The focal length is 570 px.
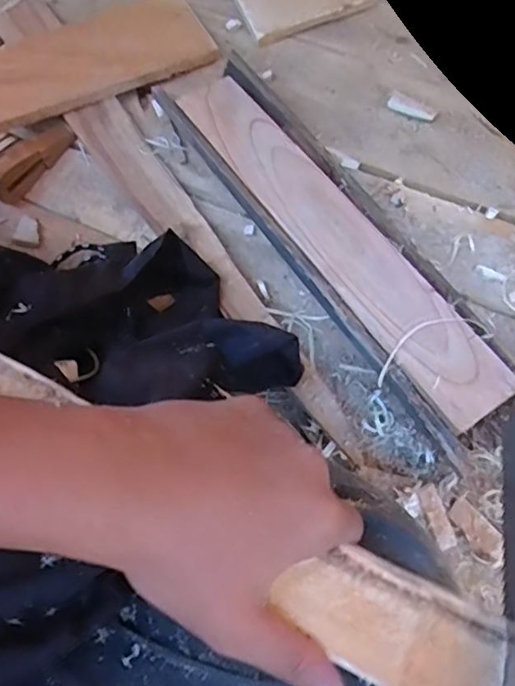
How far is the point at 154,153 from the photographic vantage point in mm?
558

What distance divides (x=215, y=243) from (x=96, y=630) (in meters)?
0.33

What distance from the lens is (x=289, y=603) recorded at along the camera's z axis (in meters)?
0.24

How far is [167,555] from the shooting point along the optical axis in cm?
21.0

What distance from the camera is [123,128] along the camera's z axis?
565 mm

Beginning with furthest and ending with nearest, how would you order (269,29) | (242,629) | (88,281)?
(269,29)
(88,281)
(242,629)

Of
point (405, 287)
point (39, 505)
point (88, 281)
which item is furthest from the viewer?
point (405, 287)

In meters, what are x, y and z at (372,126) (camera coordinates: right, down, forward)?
(0.116, -0.219, 0.575)

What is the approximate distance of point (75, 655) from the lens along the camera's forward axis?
26.7 centimetres

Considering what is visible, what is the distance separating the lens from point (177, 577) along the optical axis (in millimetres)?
212

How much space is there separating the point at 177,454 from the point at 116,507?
30 mm

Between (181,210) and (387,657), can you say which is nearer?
(387,657)

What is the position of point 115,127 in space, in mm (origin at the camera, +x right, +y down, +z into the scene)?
(-140, -212, 563)

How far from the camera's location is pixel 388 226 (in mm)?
477

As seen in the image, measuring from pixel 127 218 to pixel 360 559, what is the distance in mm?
407

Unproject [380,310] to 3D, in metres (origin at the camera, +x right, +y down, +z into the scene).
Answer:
(0.095, -0.025, 0.443)

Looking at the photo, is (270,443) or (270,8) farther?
(270,8)

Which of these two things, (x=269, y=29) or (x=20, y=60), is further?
(x=269, y=29)

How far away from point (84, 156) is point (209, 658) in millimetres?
483

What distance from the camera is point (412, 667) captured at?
24.3cm

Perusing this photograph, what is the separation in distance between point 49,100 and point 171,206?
173 mm

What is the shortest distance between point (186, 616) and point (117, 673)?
7.1 centimetres

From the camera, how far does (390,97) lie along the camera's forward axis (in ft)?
1.91
